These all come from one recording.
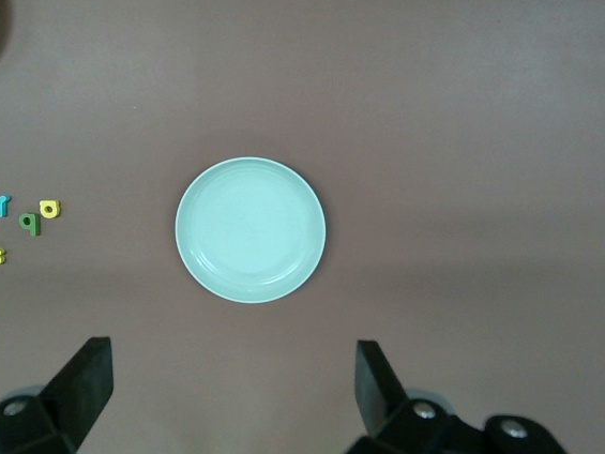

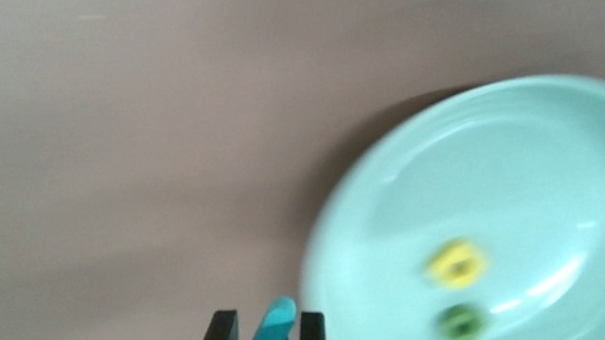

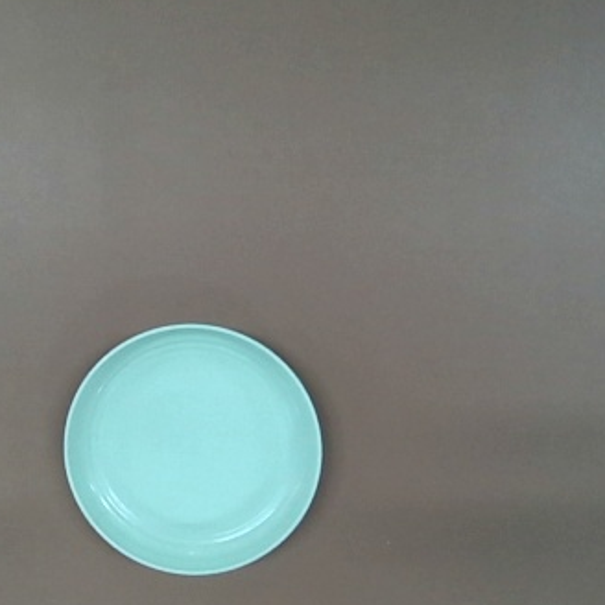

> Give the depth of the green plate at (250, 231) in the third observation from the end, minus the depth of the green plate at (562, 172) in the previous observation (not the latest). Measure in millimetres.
307 millimeters
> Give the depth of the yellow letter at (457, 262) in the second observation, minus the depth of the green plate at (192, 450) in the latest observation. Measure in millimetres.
-299 millimeters
